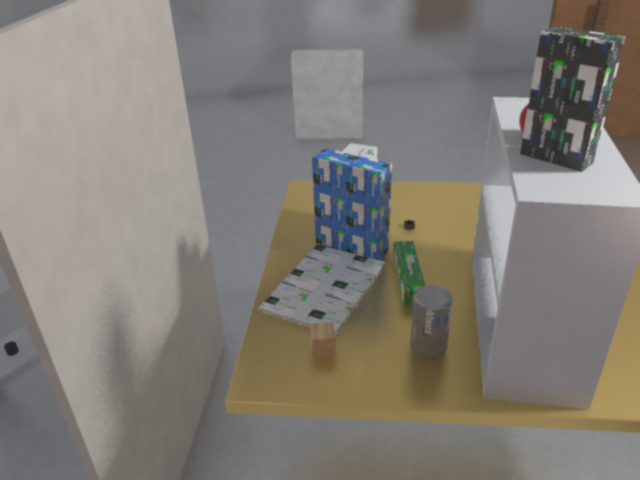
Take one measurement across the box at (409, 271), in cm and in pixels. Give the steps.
True span ≈ 5.1 cm
Edge pixels: (397, 274), (420, 269)
Span in pixels = √((420 − 397)² + (274 − 269)²) = 24 px
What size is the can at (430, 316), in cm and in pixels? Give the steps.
True span ≈ 13.2 cm
Edge pixels: (428, 359), (433, 285)
Span in pixels = √((433 − 428)² + (359 − 285)²) = 74 px
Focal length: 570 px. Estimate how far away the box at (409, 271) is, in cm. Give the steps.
Depth = focal length × true span ÷ span in pixels = 570 × 5.1 ÷ 24 = 121.1 cm
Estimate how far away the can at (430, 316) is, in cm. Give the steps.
Depth = focal length × true span ÷ span in pixels = 570 × 13.2 ÷ 74 = 101.7 cm
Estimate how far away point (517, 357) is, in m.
0.870
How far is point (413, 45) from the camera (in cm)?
430.0
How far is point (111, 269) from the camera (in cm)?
111.0
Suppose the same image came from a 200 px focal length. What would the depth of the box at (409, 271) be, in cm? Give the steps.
Depth = focal length × true span ÷ span in pixels = 200 × 5.1 ÷ 24 = 42.5 cm
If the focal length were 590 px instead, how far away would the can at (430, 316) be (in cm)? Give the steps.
Depth = focal length × true span ÷ span in pixels = 590 × 13.2 ÷ 74 = 105.2 cm
